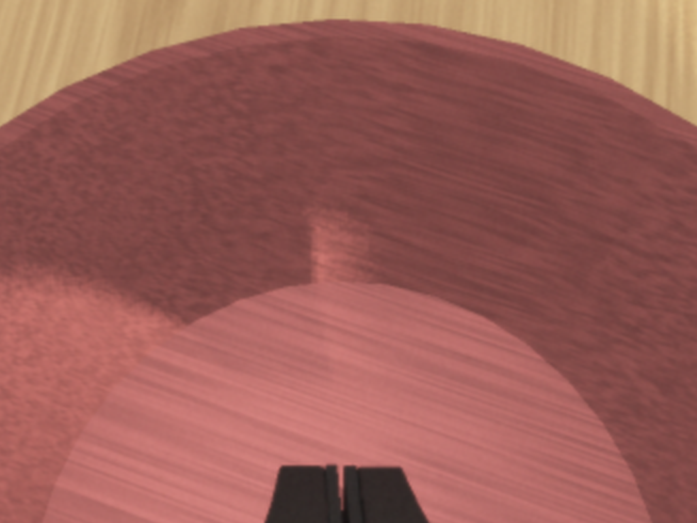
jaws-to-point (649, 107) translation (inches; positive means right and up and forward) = 2, 2, 1
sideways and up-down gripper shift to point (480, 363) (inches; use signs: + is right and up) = 1, 0
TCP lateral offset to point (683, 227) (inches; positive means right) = 2
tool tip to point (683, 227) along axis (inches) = 1
